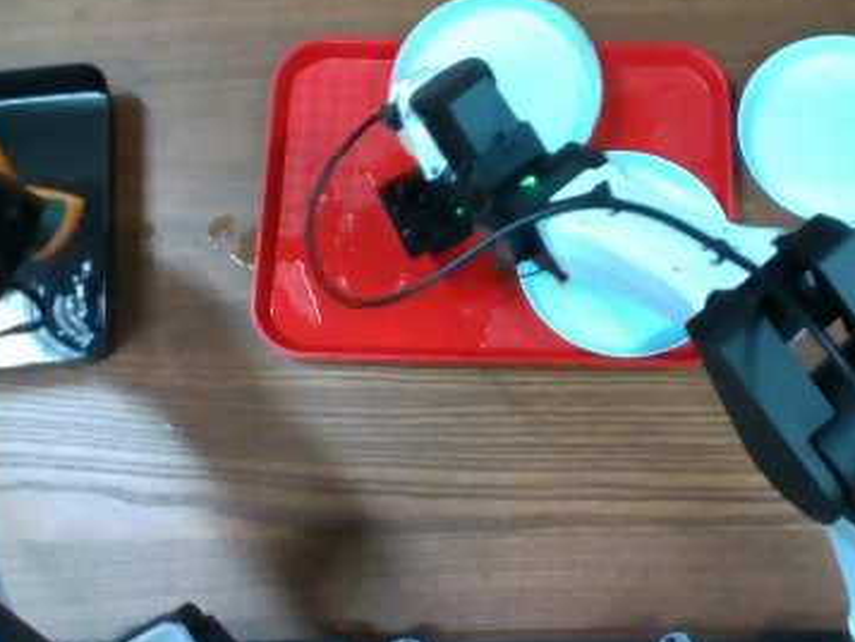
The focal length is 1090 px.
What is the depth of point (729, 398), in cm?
53.5
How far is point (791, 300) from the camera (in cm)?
54.7
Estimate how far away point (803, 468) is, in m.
0.512
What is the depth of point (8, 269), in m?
0.728
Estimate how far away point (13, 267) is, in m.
0.728
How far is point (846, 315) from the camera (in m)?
0.561
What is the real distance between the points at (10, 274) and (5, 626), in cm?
38.1
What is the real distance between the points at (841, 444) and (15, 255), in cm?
53.7
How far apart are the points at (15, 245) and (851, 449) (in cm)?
54.0
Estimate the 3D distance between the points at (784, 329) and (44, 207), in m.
0.478
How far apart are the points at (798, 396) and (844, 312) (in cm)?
7.4
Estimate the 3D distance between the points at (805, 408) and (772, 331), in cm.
3.9
